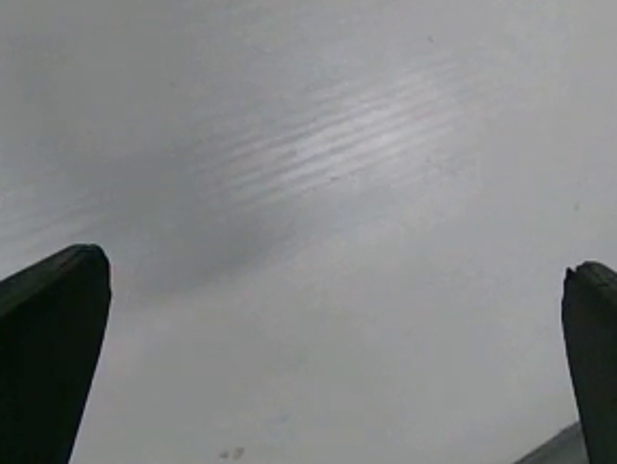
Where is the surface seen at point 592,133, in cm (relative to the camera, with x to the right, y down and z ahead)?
(11.3, -3.9, 32.6)

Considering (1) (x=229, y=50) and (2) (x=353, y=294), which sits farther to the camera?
(2) (x=353, y=294)

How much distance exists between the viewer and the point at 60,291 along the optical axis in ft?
0.437

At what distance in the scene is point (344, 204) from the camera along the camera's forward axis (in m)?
0.281

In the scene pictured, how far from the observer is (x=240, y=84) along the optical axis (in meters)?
0.249

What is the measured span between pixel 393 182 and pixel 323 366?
0.230 ft

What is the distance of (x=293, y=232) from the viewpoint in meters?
0.276

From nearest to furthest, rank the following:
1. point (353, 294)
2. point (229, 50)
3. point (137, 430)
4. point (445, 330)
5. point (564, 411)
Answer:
1. point (229, 50)
2. point (137, 430)
3. point (353, 294)
4. point (445, 330)
5. point (564, 411)

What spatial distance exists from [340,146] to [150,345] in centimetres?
8.6

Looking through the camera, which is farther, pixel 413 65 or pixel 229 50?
pixel 413 65

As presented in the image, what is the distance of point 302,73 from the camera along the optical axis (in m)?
0.257

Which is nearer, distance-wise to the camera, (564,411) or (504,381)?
(504,381)

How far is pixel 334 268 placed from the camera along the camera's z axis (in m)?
0.289

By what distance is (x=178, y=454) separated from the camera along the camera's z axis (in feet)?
0.933

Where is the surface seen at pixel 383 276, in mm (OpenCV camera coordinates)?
(27, 16, 300)

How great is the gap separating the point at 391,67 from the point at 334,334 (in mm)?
95

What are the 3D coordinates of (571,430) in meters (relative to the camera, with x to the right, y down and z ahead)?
(0.121, 0.091, 0.384)

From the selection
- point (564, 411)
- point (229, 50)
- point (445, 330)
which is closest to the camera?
point (229, 50)

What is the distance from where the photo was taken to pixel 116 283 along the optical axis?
0.253 meters

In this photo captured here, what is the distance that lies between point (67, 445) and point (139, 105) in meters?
0.121

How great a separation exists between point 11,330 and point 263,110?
15.1cm

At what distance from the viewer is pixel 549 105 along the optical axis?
31.0cm

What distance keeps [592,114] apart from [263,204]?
0.468ft
